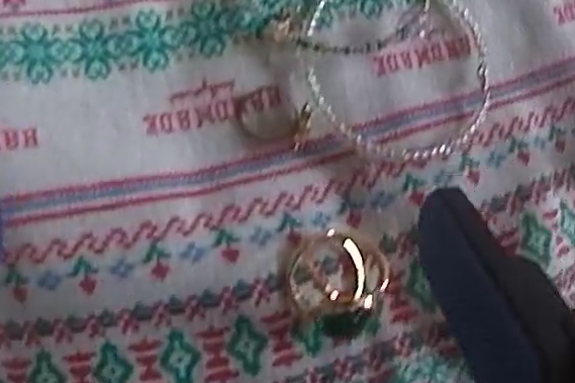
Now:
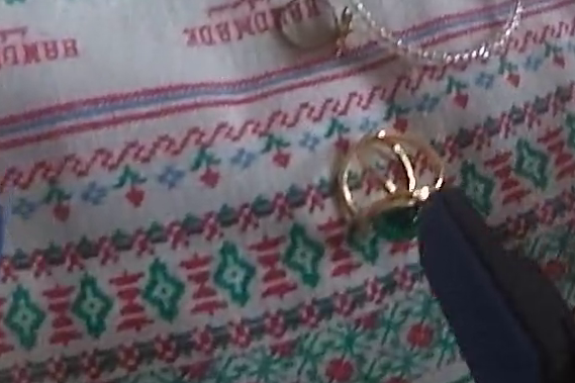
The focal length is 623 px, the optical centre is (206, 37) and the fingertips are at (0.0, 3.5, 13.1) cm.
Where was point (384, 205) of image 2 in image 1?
[326, 309]
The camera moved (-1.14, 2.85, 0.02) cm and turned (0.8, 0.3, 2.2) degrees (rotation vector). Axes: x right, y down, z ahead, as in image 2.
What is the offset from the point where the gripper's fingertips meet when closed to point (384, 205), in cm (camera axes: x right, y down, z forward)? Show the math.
Same point in image 1: (326, 309)
Lens distortion: too large to triangulate
Depth ≈ 15.8 cm
Right of the camera ≈ 4.8 cm
Down from the camera ≈ 4.5 cm
Offset = (right, down, depth) − fingertips = (4.8, 4.5, 15.8) − (0.0, 3.5, 13.1) = (4.8, 1.0, 2.7) cm
Would closing now pinch that exact spot? no
